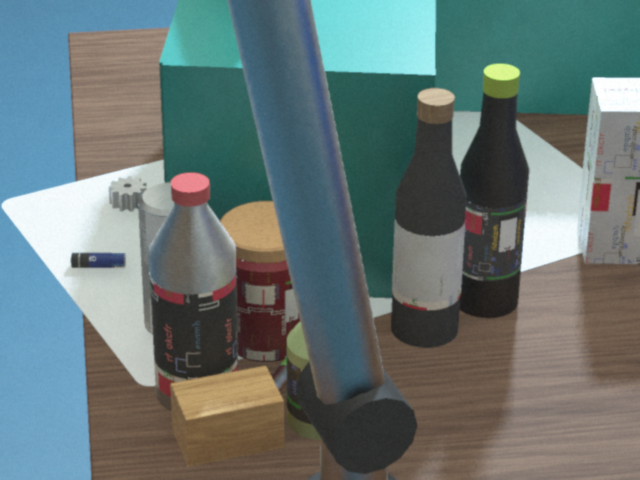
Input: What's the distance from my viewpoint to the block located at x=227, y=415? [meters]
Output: About 1.38 metres
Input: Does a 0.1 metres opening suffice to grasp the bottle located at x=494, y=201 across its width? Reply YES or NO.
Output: YES
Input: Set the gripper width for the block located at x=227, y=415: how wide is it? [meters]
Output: About 0.09 metres
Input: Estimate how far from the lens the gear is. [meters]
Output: About 1.72 metres
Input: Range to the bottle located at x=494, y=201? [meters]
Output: About 1.51 metres
